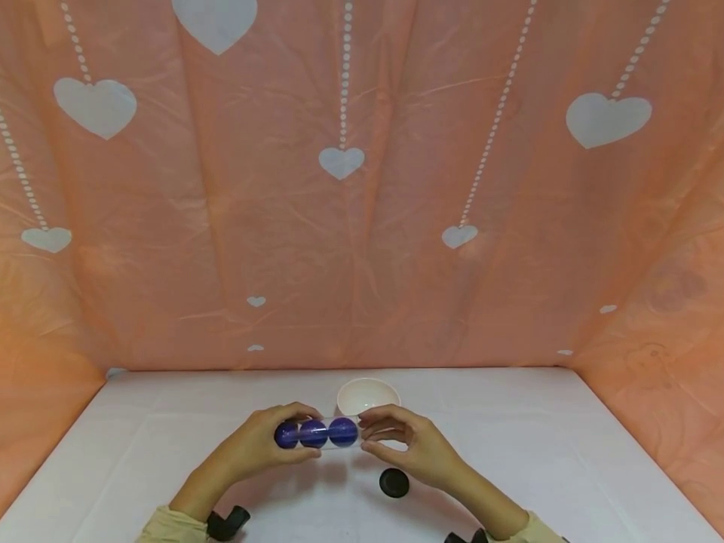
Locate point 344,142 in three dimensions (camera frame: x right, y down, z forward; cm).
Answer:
(-2.3, -18.2, 45.3)

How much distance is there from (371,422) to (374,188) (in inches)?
14.85

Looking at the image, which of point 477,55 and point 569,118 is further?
point 569,118

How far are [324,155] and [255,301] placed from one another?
11.63 inches

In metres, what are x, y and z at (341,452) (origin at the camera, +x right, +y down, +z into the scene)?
(-0.034, 0.332, 0.591)

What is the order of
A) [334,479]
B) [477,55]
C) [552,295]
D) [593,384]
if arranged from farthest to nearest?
[593,384] → [552,295] → [334,479] → [477,55]

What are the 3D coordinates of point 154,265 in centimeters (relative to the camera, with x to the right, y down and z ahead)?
(-32.1, -1.1, 52.6)

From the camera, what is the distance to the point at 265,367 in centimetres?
75.4

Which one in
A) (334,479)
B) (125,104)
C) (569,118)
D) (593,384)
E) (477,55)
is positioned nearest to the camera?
(125,104)

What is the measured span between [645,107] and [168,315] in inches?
29.51

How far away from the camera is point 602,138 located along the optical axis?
48.2 cm

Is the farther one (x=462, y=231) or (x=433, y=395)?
(x=433, y=395)

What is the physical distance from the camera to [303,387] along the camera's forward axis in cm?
74.2

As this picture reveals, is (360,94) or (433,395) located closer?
(360,94)

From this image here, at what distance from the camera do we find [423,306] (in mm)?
681

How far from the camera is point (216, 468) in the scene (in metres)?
0.426

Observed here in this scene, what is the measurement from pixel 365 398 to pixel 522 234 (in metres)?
0.407

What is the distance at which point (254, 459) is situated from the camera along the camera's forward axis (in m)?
0.445

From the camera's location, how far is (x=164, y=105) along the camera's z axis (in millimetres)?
397

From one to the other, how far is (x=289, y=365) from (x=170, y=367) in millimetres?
246

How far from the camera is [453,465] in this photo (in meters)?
0.464

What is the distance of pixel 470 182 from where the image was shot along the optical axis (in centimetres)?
53.6

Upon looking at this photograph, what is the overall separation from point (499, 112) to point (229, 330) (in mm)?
571
